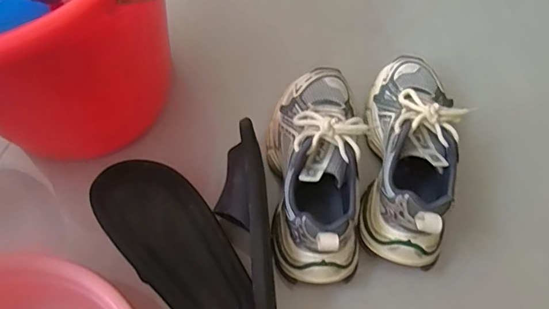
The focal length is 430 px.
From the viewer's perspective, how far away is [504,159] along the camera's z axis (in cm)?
66.4

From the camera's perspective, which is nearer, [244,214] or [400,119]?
[244,214]

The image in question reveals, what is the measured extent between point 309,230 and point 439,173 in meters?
0.192

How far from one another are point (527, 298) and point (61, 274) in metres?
0.597

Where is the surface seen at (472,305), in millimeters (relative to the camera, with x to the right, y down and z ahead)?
(281, 214, 615)

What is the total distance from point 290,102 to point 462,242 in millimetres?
328

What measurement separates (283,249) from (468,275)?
28.9 centimetres

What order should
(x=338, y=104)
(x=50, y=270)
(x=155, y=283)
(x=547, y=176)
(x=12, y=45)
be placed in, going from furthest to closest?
1. (x=547, y=176)
2. (x=338, y=104)
3. (x=155, y=283)
4. (x=50, y=270)
5. (x=12, y=45)

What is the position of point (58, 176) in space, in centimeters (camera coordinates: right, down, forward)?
(-30.5, 3.1, 61.5)

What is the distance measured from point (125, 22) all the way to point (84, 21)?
45 mm

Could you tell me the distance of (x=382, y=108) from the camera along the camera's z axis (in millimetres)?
603

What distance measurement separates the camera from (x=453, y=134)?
1.736 feet

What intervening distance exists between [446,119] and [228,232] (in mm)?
368

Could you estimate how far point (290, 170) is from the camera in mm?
517

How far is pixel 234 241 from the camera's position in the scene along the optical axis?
0.697 metres

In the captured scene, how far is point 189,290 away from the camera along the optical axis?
51.1 centimetres

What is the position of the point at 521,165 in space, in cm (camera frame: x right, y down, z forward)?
(37.4, 1.6, 65.9)

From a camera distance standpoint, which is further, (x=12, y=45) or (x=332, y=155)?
(x=332, y=155)

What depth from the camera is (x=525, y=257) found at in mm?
622

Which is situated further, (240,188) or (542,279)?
(542,279)

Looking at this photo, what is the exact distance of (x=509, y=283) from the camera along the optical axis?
615 mm

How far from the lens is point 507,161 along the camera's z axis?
66.2cm

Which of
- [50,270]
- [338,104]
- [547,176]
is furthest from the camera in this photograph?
[547,176]
